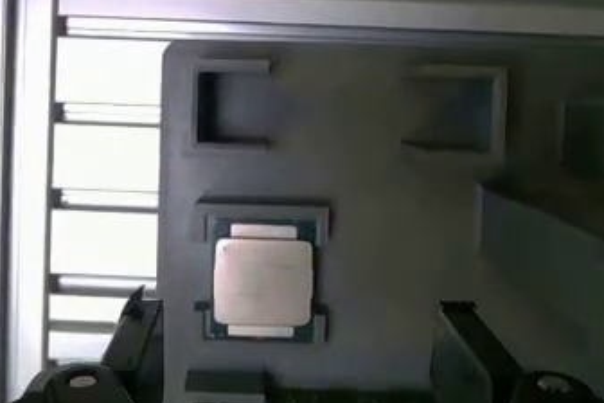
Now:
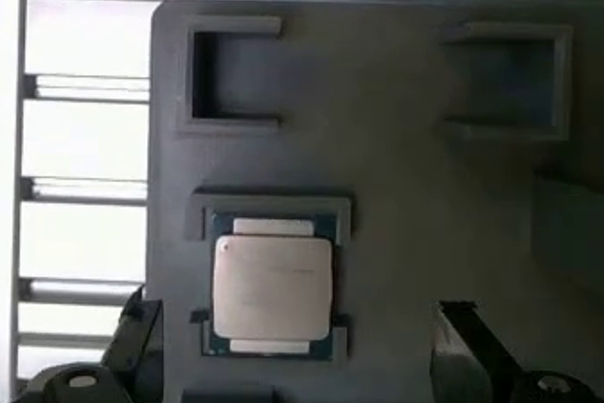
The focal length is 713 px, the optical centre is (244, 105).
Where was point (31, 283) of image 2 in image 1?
[59, 278]
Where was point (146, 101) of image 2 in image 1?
[158, 125]
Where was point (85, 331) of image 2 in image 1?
[107, 319]
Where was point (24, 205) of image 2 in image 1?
[54, 213]
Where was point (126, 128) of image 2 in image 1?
[141, 147]
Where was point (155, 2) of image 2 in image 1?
[167, 42]
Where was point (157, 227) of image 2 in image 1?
[166, 231]
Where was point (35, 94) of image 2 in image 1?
[63, 119]
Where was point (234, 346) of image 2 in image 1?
[231, 330]
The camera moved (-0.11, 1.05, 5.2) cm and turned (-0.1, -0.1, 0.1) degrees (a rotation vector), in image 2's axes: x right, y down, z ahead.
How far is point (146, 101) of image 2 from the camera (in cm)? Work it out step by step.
Same point in image 1: (158, 125)
Lens distortion: small
Without the rotation = (158, 125) rotated by (0.1, 0.1, -0.1) degrees = (159, 124)
Disparity in y = 124 − 101 = 23 px
Pixels from centre = 124 − 105 = 19 px
Depth = (focal length × move down − pixels from centre × move ahead) ÷ disparity = (713 × 1.05 − 19 × 5.2) ÷ 23 = (748.65 − 98.8) ÷ 23 = 649.85 ÷ 23 = 28.3 cm
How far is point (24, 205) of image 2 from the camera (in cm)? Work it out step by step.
Same point in image 1: (54, 213)
Lens distortion: small
Without the rotation = (54, 213) rotated by (0.1, 0.1, -0.1) degrees = (56, 212)
Disparity in x = 56 − 24 = 32 px
Pixels from centre = 56 − 244 = -188 px
Depth = (focal length × move right − pixels from centre × move ahead) ÷ disparity = (713 × (-0.11) − (-188) × 5.2) ÷ 32 = (-78.43 − (-977.6)) ÷ 32 = 899.17 ÷ 32 = 28.1 cm
